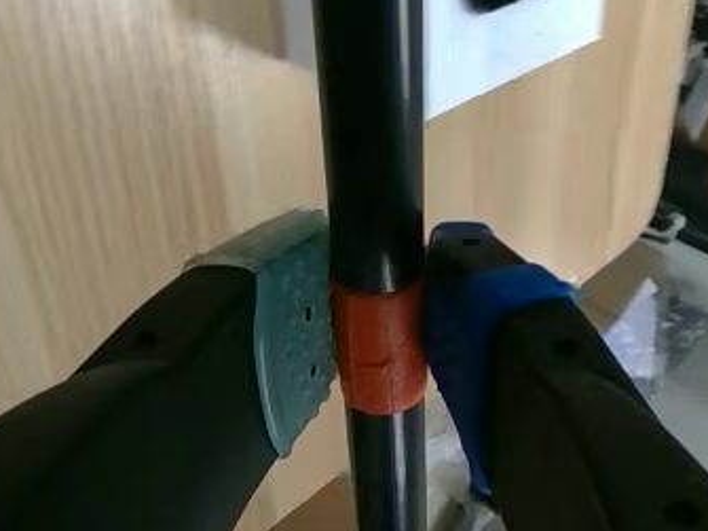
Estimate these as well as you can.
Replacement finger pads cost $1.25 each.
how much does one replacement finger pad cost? One replacement finger pad costs $1.25.
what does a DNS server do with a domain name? Looks up its IP address
What's the range from the camera to the black rod at (364, 41)? 8.8 cm
Tell me the distance between the camera and the surface at (47, 166). 28.8 cm
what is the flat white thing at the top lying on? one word Table
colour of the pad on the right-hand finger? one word Blue
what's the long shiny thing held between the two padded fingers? It's a black rod with a reddish band around it.
